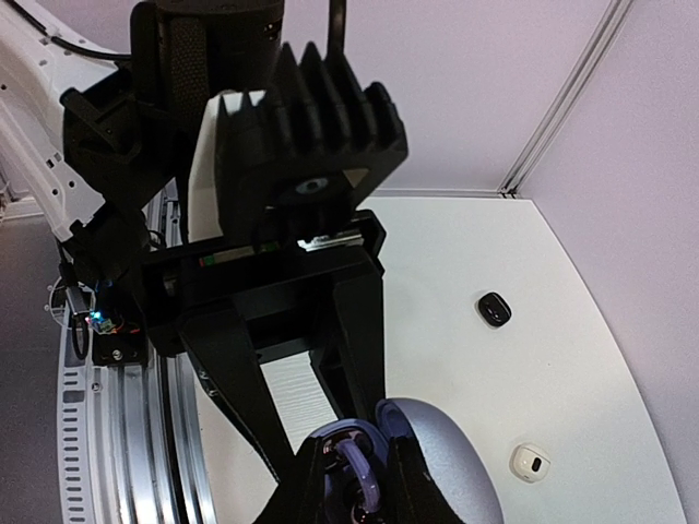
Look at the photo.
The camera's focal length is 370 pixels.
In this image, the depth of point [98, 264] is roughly 29.3 centimeters.
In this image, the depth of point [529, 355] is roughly 50.9 centimeters.
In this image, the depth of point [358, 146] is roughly 6.5 centimeters.
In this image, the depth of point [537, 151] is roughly 71.6 centimeters.
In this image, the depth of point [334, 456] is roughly 9.4 centimeters.
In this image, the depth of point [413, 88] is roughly 54.7 centimeters.
